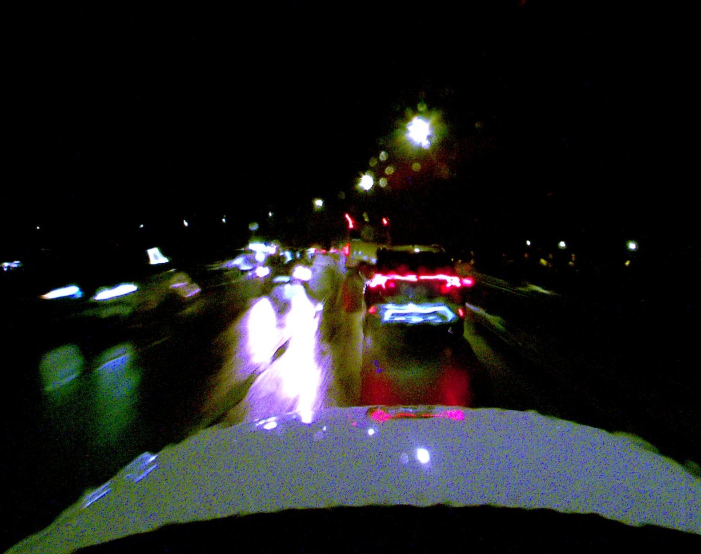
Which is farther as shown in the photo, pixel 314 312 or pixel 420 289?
pixel 314 312

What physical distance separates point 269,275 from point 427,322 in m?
10.1

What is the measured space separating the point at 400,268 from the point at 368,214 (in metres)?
16.5

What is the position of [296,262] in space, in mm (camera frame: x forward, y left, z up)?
(15589, 1880, 499)

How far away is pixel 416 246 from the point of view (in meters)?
6.55

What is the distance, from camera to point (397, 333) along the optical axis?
6334 mm

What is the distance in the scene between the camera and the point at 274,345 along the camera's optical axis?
6.75m

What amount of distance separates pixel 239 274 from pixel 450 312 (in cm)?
1838

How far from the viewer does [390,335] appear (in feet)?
20.1

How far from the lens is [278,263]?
51.6 ft

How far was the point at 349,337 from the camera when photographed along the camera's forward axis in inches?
281

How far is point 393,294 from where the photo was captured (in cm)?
637

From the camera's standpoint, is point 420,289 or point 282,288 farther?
point 282,288

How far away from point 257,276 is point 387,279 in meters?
10.1

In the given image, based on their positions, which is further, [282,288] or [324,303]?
[282,288]

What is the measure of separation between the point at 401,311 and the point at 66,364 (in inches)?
254

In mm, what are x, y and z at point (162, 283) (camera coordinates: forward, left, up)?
(9843, 4027, -122)

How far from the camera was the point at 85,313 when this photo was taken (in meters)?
8.86

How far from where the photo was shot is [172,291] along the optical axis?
403 inches

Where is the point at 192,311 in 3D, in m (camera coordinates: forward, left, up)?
(10.93, 3.75, -0.78)

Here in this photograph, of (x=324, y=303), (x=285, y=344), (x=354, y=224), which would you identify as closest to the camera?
(x=285, y=344)

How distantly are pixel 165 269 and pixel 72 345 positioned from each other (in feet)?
6.91

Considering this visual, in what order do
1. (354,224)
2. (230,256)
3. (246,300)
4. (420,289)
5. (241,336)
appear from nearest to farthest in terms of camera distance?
(420,289)
(241,336)
(246,300)
(354,224)
(230,256)
